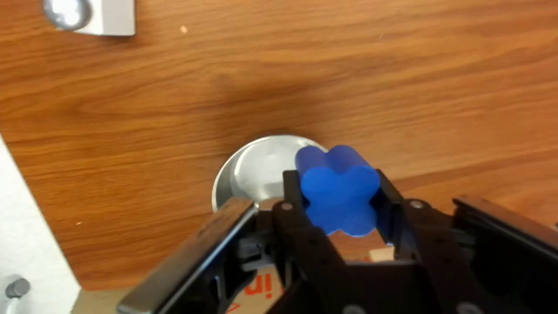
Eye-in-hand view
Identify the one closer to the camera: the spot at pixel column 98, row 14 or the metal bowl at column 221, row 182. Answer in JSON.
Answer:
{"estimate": "spot at pixel column 98, row 14"}
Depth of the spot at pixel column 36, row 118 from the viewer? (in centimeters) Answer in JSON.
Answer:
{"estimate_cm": 29.1}
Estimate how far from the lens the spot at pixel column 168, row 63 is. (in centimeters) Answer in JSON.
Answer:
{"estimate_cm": 28.0}
